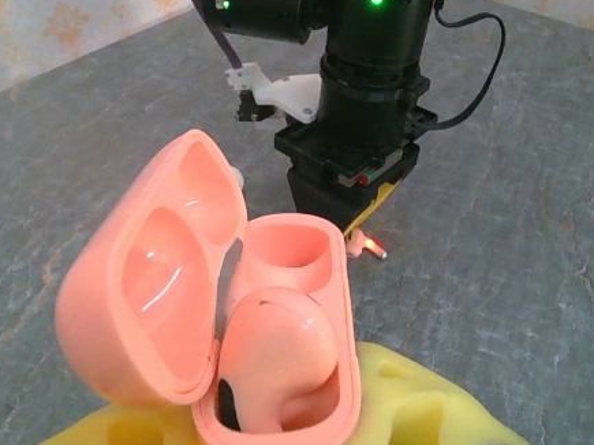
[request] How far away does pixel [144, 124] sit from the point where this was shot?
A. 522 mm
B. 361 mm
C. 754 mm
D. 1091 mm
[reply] A.
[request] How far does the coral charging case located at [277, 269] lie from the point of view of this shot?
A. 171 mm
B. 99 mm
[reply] B.
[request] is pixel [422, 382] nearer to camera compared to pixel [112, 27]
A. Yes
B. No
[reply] A.
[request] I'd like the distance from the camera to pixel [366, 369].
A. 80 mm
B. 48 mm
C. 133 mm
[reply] A.
